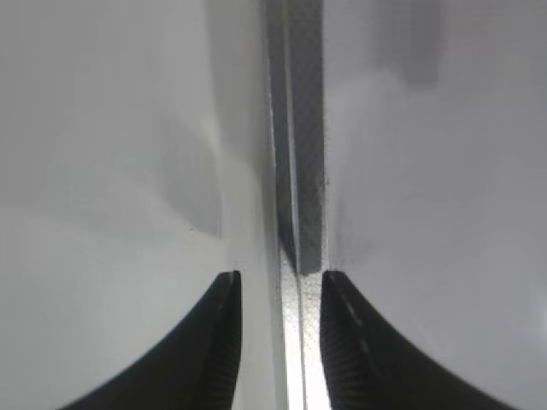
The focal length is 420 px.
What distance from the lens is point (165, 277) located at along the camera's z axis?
158 mm

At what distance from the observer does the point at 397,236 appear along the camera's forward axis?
0.16 m

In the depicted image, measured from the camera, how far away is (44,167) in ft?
0.48

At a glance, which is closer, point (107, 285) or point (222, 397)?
point (222, 397)

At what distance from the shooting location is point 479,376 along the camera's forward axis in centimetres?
17.0

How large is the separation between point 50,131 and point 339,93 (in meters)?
0.10

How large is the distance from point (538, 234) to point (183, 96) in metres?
0.14

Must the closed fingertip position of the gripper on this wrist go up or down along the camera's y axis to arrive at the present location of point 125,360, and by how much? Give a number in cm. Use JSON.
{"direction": "down", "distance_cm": 3.0}

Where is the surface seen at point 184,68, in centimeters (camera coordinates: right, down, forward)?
(-3.0, -4.1, 14.2)

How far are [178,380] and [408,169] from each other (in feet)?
0.36

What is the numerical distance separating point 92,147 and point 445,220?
128 millimetres

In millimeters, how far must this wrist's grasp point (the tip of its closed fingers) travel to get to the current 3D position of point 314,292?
38

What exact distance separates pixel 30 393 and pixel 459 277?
170mm

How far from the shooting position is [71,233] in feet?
0.50

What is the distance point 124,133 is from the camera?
0.15 m

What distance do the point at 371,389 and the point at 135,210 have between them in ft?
0.36

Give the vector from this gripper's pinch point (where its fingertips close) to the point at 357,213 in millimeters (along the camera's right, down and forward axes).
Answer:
(28, -27, 33)

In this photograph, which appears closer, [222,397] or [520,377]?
[222,397]

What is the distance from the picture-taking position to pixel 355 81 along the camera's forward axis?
0.14m

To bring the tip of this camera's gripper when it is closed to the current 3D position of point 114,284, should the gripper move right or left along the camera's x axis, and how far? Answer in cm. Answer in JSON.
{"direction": "left", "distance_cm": 6.2}

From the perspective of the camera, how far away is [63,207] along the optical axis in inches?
5.92

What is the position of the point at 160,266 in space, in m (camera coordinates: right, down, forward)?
(-0.042, 0.028, 0.157)

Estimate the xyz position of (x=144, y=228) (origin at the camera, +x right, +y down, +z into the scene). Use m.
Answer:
(-0.047, 0.014, 0.154)

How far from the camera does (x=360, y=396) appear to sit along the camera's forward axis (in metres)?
0.07

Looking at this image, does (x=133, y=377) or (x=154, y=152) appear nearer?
(x=133, y=377)
